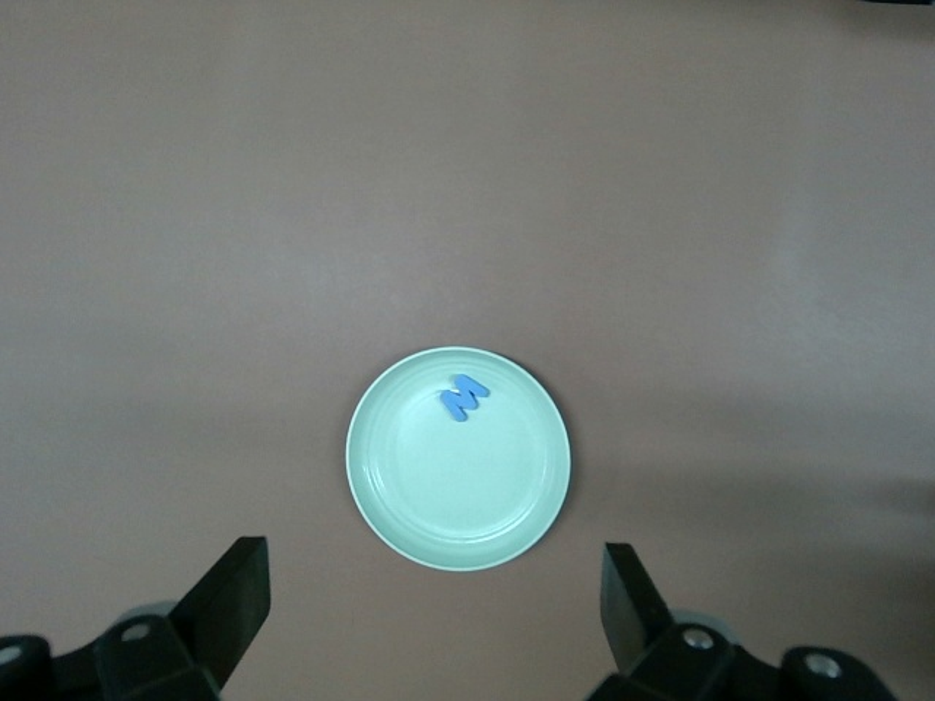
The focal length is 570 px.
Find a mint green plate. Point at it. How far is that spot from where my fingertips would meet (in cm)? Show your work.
Where the fingertips would meet: at (436, 570), depth ≈ 16.4 cm
Mint green plate: at (459, 492), depth ≈ 51.7 cm
Ahead = object depth - fingertip depth = 51.7 - 16.4 = 35.3 cm
Right of the fingertips ≈ -0.1 cm
Down from the fingertips ≈ 6.2 cm
Distance = sqrt(ahead^2 + right^2 + down^2) = sqrt(35.3^2 + (-0.1)^2 + 6.2^2) = 35.8 cm
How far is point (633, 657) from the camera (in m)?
0.119
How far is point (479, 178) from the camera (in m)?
0.513
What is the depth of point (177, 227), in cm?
54.7
